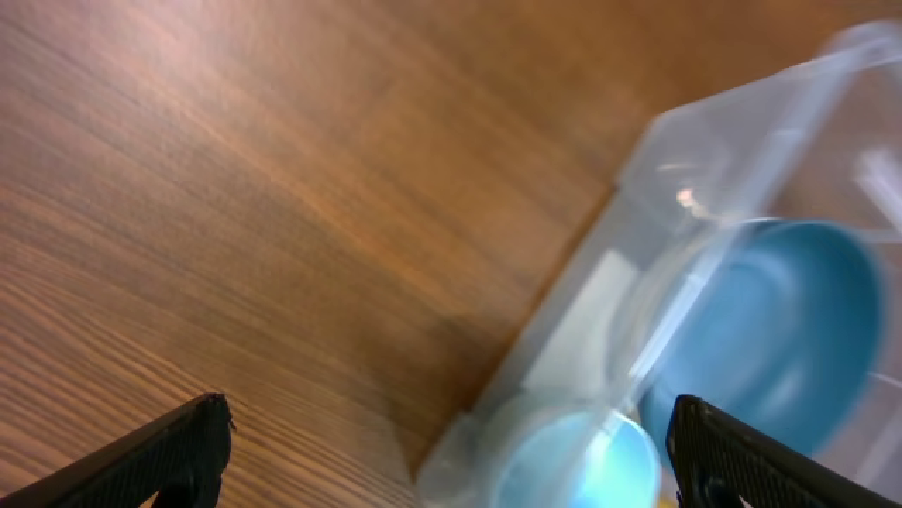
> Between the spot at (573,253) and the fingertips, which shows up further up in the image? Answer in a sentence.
The spot at (573,253) is further up in the image.
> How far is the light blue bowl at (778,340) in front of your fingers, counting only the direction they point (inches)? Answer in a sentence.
Only counting the approach direction, the light blue bowl at (778,340) is forward of the fingertip plane by 8.8 inches.
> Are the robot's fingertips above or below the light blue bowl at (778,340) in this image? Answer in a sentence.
The robot's fingertips appear below the light blue bowl at (778,340) in the image.
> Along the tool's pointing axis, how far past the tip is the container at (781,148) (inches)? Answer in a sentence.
Only counting the approach direction, the container at (781,148) is forward of the fingertip plane by 5.4 inches.
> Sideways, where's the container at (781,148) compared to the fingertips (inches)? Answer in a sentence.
Measured left/right from the fingertips, the container at (781,148) sits 6.0 inches right.
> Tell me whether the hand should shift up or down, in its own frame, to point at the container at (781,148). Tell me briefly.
It's up in the gripper's frame.
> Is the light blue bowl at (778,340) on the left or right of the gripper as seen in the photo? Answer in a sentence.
Horizontally, the light blue bowl at (778,340) is offset from the gripper to the right.
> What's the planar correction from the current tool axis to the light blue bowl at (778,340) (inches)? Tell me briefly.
Shift 10.2 inches right and 5.8 inches down.
